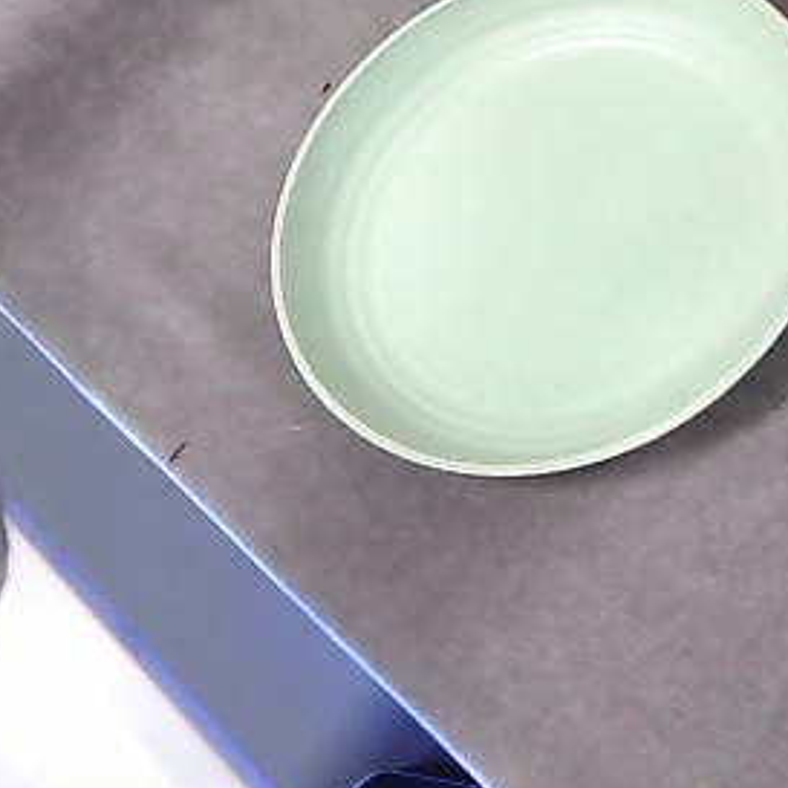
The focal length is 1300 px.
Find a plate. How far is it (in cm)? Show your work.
Pixel: (558, 215)
Endpoints: (346, 423), (769, 1)
Apparent size = √((769 - 346)² + (423 - 1)²) = 598 px
Real size ≈ 19.7 cm
Distance from the camera = focal length · real size / apparent size = 1300 · 19.7 / 598 = 42.8 cm
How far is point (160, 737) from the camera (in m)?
0.425
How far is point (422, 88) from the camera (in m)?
0.492
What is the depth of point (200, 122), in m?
0.548
